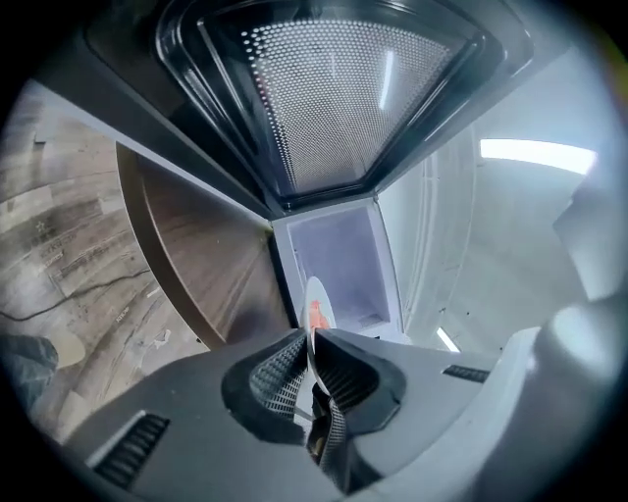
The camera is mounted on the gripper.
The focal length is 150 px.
Estimate the real-world distance between pixel (343, 273) and pixel (188, 225).
1: 23.8 cm
2: 49.1 cm

2

camera to pixel (438, 271) distance pls
1: 135.1 cm
2: 239.5 cm

2

How far is pixel (325, 336) from pixel (358, 308)?
1: 36.7 cm
2: 18.7 cm

1

Let me know the depth of pixel (325, 336).
1: 8.8 cm
2: 5.2 cm

1

